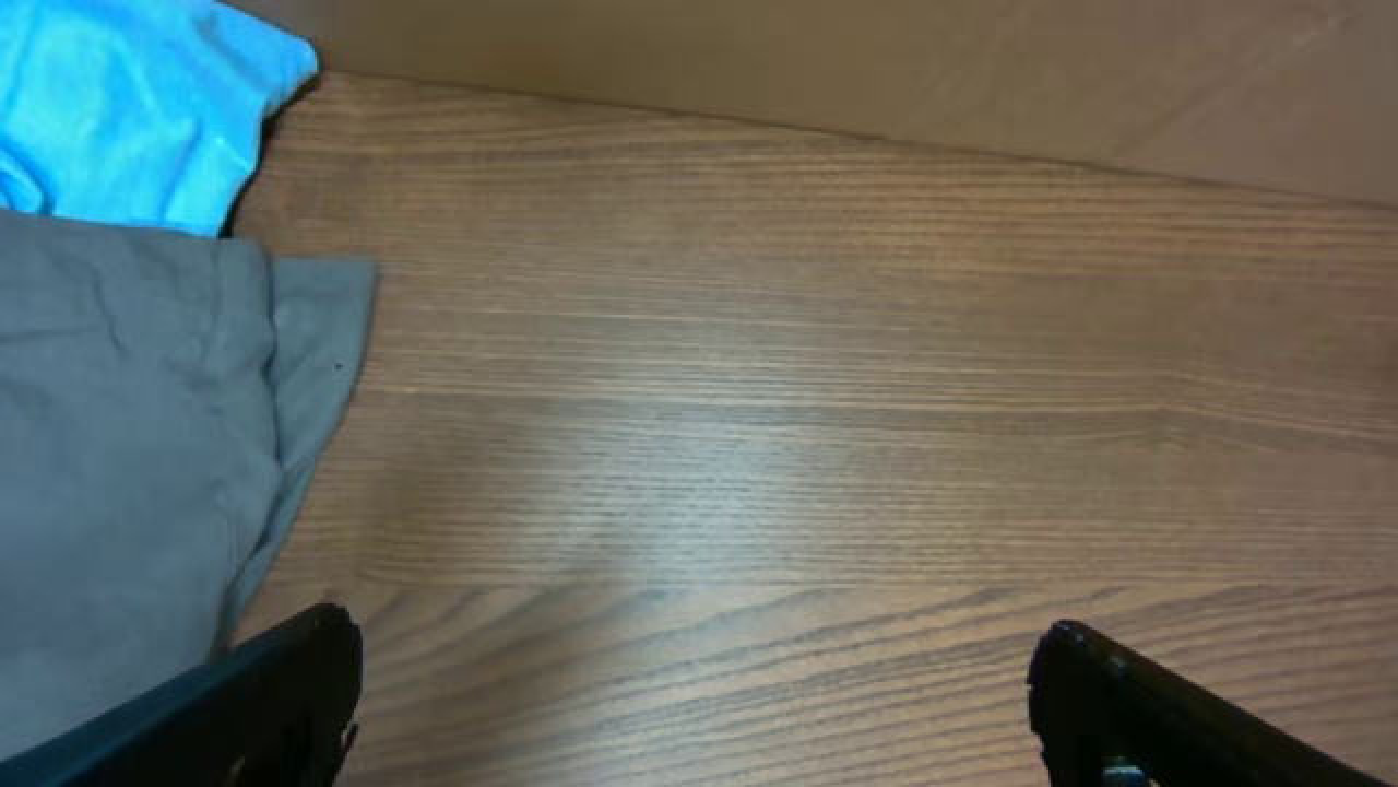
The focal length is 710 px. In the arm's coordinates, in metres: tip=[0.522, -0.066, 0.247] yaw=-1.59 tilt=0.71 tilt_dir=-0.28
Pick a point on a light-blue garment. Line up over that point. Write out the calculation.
Light-blue garment: at (132, 99)
Where the gripper would land: (583, 583)
Gap right in the image ≈ -0.208 m
Gap up in the image ≈ 0.204 m
Image right, in the arm's axes = (cos(yaw), sin(yaw)) = (cos(-1.59), sin(-1.59)) = (-0.019, -1.000)
Image up, in the arm's axes = (-sin(yaw), cos(yaw)) = (1.000, -0.019)
Move = gap right × image right + gap up × image up = -0.208 × (-0.019, -1.000) + 0.204 × (1.000, -0.019) = (0.208, 0.204) m
Target = tip + move = (0.522, -0.066) + (0.208, 0.204) = (0.730, 0.138) m
Length of the move = √(0.208² + 0.204²) = 0.291 m
Lined up before moving (within 0.02 m)? 0.291 ≥ 0.02, so no
